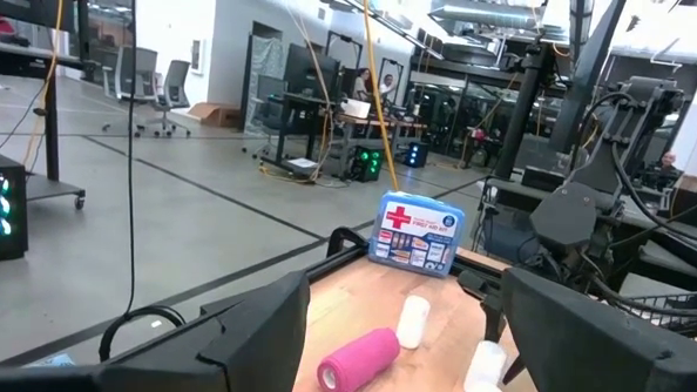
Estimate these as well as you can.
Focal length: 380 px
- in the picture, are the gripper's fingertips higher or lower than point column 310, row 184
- lower
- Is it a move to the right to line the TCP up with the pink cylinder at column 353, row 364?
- no
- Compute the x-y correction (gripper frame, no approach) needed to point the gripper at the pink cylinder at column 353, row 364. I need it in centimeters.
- 2.9 cm to the left, 22.3 cm down
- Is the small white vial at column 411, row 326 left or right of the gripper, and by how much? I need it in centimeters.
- 3.9 cm to the right
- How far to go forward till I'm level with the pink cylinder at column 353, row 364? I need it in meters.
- 0.219 m
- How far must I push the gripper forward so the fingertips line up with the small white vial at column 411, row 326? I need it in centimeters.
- 30.9 cm
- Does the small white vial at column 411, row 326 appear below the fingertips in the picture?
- yes
